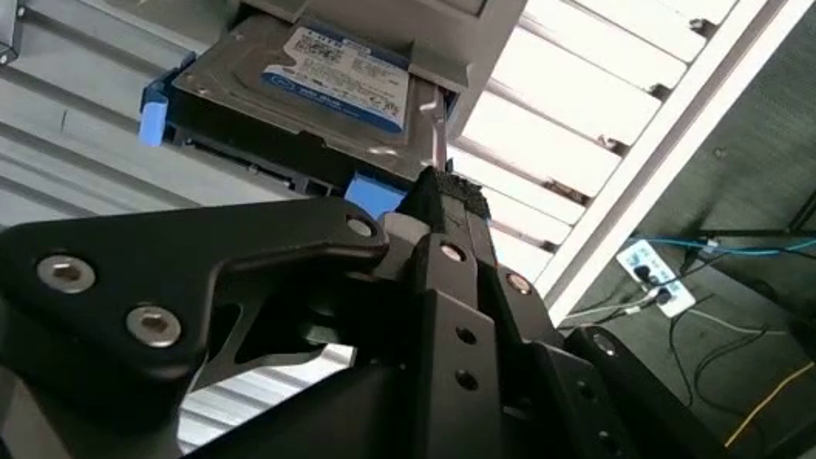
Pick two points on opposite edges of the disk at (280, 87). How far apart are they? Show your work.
Actual size ≈ 10.4 cm
Opposite edges: (193, 65), (438, 128)
Apparent size = √((438 − 193)² + (128 − 65)²) = 253 px
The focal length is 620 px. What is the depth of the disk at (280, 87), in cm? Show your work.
Depth = focal length × actual size ÷ apparent size = 620 × 10.4 ÷ 253 = 25.5 cm
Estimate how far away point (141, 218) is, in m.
0.087
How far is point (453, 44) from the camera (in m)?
0.337
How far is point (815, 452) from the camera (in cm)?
161.4
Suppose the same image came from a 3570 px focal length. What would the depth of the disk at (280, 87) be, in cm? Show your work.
Depth = focal length × actual size ÷ apparent size = 3570 × 10.4 ÷ 253 = 146.8 cm
